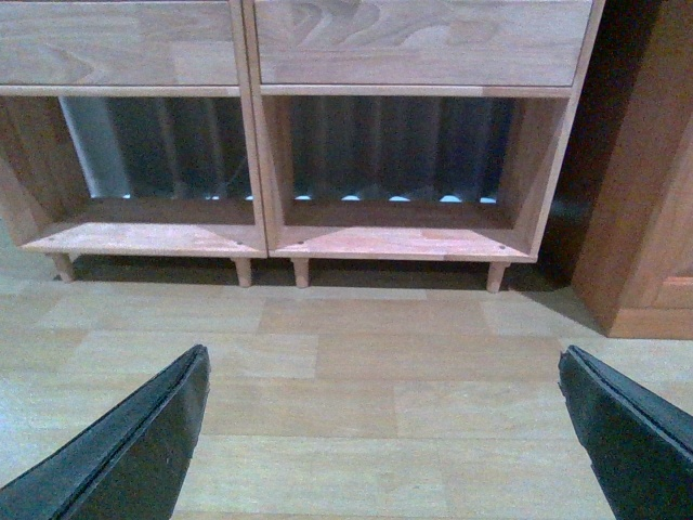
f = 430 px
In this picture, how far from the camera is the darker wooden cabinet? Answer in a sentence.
It's 77.0 centimeters away.
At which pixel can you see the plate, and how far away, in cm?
I can't see the plate here.
